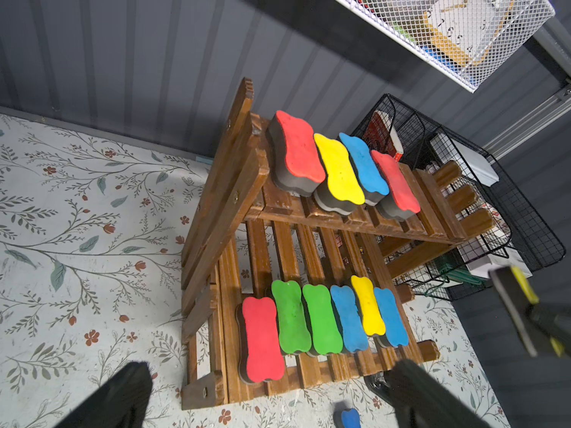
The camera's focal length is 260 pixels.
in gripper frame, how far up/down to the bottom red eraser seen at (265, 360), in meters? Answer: down 0.11m
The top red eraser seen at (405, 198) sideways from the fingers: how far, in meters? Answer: right 0.13m
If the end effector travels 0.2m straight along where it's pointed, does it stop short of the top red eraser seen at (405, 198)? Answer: no
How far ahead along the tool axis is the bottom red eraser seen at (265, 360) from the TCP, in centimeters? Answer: roughly 9cm
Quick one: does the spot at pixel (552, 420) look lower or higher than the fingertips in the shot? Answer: lower
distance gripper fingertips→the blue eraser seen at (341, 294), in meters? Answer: roughly 0.23m
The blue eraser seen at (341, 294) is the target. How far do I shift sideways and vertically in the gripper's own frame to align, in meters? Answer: right 0.09m; down 0.11m
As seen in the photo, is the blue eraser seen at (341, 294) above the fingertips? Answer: yes
